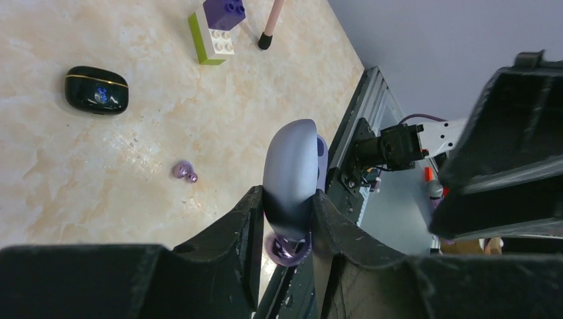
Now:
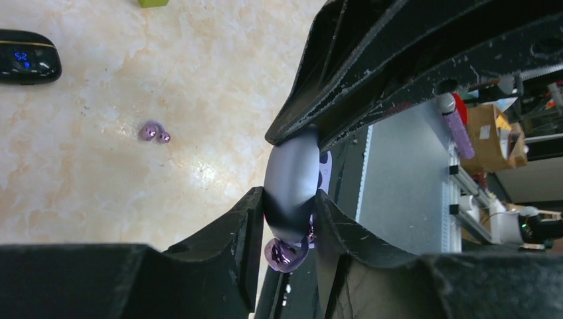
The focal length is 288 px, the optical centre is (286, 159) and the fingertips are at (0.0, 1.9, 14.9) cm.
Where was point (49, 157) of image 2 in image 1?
[95, 178]
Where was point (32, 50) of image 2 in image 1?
[111, 87]
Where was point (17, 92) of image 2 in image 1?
[87, 118]
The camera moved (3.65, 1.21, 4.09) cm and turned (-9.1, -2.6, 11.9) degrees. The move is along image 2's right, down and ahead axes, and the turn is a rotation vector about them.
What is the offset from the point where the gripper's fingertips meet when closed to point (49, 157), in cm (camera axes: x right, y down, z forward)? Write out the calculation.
In image 1: (95, 178)
Lens distortion: small
With the camera's turn undone = (95, 178) rotated by (9.1, 2.6, -11.9) degrees = (118, 169)
Parallax in x = 118 - 49 = 69 px
Pixels from centre = 118 - 286 = -168 px
Depth = (focal length · move right - pixels from centre · move ahead) / parallax = (288 · 3.65 - (-168) · 4.09) / 69 = (1051.2 - (-687.12)) / 69 = 1738.32 / 69 = 25.2 cm
Right of the camera ≈ -21.0 cm
Down from the camera ≈ -0.1 cm
From the fingertips = (right, down, depth) - fingertips = (-21.0, -0.1, 25.2) - (0.0, 1.9, 14.9) = (-21.0, -2.0, 10.3) cm
Would the fingertips close on that exact spot? no
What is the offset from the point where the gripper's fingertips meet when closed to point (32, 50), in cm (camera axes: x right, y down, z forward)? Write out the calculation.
In image 1: (111, 87)
Lens distortion: small
With the camera's turn undone = (111, 87) rotated by (9.1, 2.6, -11.9) degrees = (105, 77)
Parallax in x = 105 - 32 = 73 px
Pixels from centre = 105 - 286 = -181 px
Depth = (focal length · move right - pixels from centre · move ahead) / parallax = (288 · 3.65 - (-181) · 4.09) / 73 = (1051.2 - (-740.29)) / 73 = 1791.49 / 73 = 24.5 cm
Right of the camera ≈ -21.9 cm
Down from the camera ≈ -9.4 cm
From the fingertips = (right, down, depth) - fingertips = (-21.9, -9.4, 24.5) - (0.0, 1.9, 14.9) = (-21.9, -11.3, 9.6) cm
Would the fingertips close on that exact spot? no
